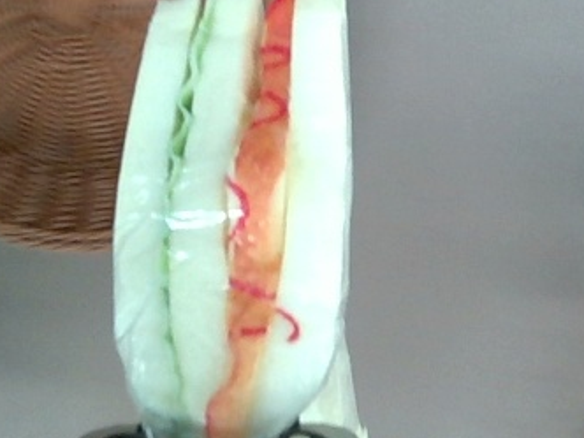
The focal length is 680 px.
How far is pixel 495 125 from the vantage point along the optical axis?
44.0cm

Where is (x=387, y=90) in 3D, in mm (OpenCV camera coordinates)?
(62, -84, 435)

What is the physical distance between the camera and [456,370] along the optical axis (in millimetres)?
521

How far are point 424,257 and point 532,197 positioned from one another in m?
0.085

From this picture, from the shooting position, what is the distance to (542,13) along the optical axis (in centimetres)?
40.7

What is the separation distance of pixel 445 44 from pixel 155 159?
32.6 centimetres

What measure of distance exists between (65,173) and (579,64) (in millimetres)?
341

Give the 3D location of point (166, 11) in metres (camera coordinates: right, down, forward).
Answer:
(-0.029, -0.047, 0.152)

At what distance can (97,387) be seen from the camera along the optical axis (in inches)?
21.75

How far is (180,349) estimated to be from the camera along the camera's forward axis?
12.3 cm

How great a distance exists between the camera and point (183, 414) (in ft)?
0.396

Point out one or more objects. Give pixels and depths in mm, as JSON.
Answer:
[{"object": "sandwich", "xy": [240, 245], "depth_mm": 126}]

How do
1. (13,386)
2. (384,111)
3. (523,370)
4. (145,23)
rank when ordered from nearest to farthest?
1. (145,23)
2. (384,111)
3. (523,370)
4. (13,386)

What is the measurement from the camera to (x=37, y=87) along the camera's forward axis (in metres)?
0.441

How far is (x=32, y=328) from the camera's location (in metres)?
0.534

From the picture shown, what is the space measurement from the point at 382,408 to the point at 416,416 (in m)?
0.027

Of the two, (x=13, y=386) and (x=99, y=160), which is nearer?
(x=99, y=160)

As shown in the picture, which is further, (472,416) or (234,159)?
(472,416)
